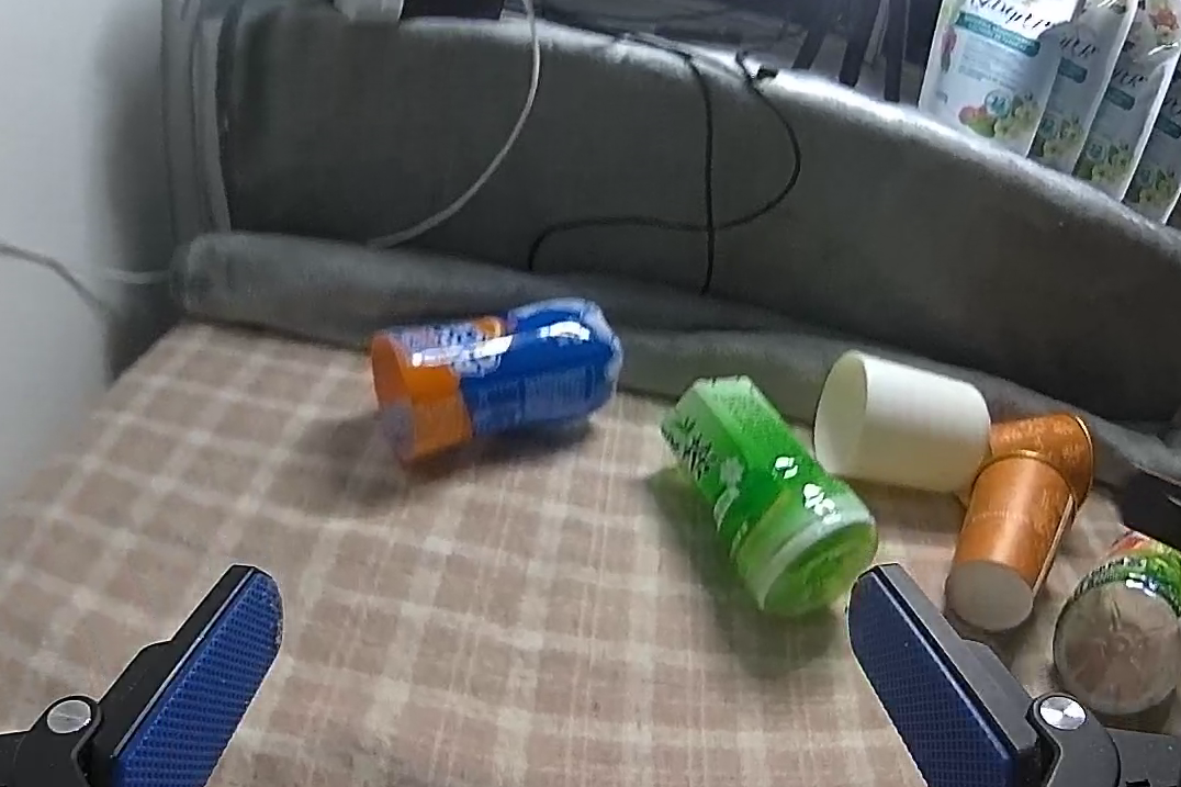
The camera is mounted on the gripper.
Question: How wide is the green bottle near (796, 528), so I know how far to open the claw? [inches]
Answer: 2.2

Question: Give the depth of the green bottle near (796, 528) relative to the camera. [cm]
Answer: 26.8

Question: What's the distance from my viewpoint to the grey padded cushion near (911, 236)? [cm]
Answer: 39.2

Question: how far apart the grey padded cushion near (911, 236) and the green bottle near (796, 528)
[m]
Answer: 0.234

